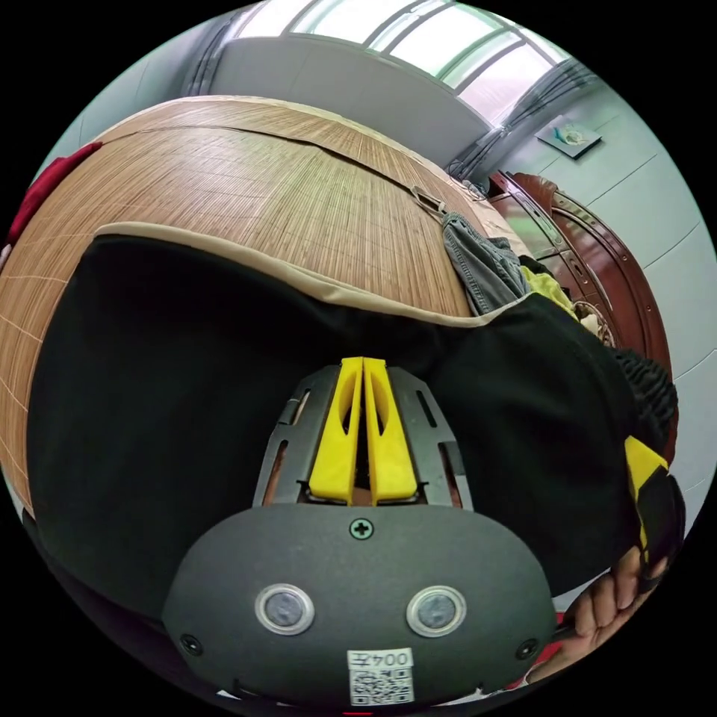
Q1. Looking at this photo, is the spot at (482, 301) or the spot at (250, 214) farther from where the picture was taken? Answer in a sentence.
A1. Of the pair the spot at (482, 301) and the spot at (250, 214), the one farther out is the spot at (482, 301).

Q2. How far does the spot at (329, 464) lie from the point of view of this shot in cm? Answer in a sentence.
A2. The estimated depth of the spot at (329, 464) from the camera is 7 centimetres.

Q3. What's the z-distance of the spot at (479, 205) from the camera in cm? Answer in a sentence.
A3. Seen from the camera, the spot at (479, 205) lies at a depth of 112 centimetres.

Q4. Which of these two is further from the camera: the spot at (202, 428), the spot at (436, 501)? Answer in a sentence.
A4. Of the pair the spot at (202, 428) and the spot at (436, 501), the one farther out is the spot at (202, 428).

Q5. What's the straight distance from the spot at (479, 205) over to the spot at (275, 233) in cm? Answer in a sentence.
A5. The distance from the spot at (479, 205) to the spot at (275, 233) is 165 centimetres.

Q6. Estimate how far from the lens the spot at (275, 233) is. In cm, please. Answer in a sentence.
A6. Measured from the camera, the spot at (275, 233) is 24 centimetres away.

